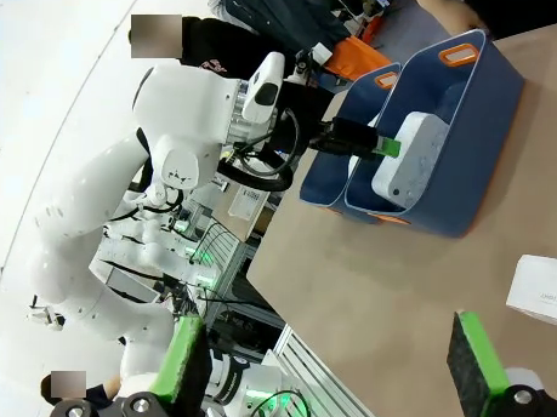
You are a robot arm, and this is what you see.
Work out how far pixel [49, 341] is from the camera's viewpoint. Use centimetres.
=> I'd say 429 cm.
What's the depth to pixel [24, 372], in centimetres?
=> Somewhere near 392 cm.
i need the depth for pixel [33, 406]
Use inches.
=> It's about 147 in away.
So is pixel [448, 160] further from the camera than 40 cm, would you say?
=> Yep.
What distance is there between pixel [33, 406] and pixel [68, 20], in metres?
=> About 4.01 m.
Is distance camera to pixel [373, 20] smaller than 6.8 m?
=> Yep.
